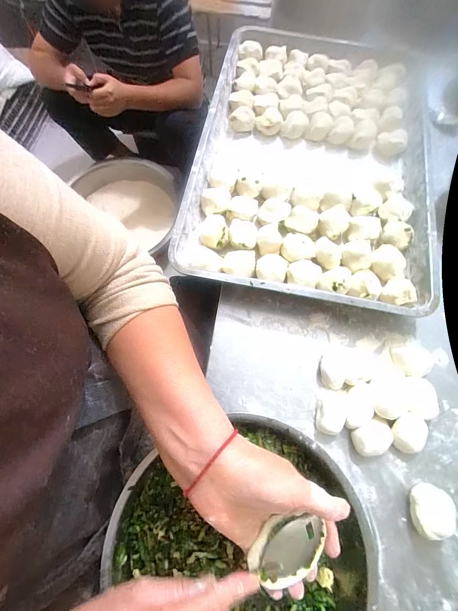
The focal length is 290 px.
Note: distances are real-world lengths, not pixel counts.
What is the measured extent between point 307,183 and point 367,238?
0.138m

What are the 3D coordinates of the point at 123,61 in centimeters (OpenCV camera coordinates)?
(-40.6, -93.2, 112.3)

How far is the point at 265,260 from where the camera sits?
0.454m

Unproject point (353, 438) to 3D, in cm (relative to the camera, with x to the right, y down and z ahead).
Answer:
(16.2, 17.3, 37.9)

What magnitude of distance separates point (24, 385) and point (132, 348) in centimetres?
10.0

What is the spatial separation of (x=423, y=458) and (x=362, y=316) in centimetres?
20.1

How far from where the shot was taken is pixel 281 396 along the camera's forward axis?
0.407 m

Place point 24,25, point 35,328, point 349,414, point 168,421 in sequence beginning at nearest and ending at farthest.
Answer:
1. point 35,328
2. point 168,421
3. point 349,414
4. point 24,25

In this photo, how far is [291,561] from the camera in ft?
0.811

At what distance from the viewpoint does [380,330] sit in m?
0.440

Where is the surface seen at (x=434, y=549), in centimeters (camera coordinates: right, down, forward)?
(24.7, 29.2, 34.9)

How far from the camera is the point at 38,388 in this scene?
0.164 meters

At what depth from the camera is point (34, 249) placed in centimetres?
17.5

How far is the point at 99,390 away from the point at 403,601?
0.418 metres

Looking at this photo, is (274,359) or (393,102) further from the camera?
(393,102)

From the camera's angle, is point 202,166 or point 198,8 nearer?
point 202,166

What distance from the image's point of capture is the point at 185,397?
235 mm

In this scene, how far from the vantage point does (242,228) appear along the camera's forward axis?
47.1cm

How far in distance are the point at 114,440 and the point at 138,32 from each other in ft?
4.295

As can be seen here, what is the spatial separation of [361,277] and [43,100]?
1561mm

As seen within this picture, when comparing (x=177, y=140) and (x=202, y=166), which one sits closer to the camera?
(x=202, y=166)

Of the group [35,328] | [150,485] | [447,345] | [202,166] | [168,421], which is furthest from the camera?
[202,166]

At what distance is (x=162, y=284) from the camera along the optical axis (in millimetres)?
291
